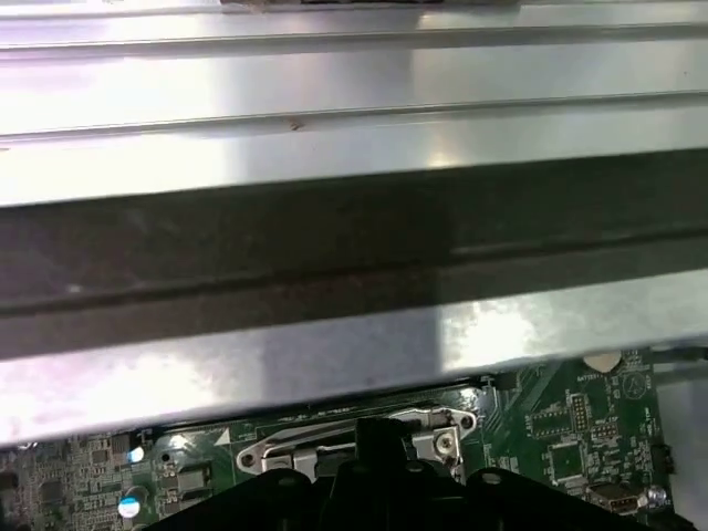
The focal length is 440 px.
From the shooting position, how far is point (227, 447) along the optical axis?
17.7 cm

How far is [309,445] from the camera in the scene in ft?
0.58

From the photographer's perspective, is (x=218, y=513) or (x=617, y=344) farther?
(x=617, y=344)

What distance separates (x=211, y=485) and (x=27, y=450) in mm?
72

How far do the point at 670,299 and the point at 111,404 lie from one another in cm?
15.1

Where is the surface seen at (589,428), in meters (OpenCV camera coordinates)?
(0.109, 0.073, 0.200)

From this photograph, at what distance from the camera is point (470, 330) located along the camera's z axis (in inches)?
4.52

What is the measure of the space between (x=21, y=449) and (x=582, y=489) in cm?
23.7

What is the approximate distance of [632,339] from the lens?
0.12 metres

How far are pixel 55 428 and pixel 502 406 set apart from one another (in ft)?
0.55

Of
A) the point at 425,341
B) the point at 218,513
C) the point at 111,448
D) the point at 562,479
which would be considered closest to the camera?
the point at 218,513

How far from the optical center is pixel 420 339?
11.3 cm

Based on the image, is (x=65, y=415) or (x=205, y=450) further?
(x=205, y=450)

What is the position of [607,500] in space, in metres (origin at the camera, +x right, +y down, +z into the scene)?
(0.111, 0.100, 0.188)

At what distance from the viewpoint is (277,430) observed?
0.18 metres

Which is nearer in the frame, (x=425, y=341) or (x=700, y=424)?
(x=425, y=341)

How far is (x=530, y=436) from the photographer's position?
19.6 cm

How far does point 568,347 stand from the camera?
11.6cm

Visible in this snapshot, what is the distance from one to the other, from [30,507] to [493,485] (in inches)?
6.83

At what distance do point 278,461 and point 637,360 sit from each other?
0.560 ft

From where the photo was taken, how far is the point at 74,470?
169 millimetres

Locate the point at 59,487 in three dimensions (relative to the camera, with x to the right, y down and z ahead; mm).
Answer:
(-113, 84, 168)

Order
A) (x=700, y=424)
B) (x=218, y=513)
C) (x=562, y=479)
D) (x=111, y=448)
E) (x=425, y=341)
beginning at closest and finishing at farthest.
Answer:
(x=218, y=513) < (x=425, y=341) < (x=111, y=448) < (x=562, y=479) < (x=700, y=424)
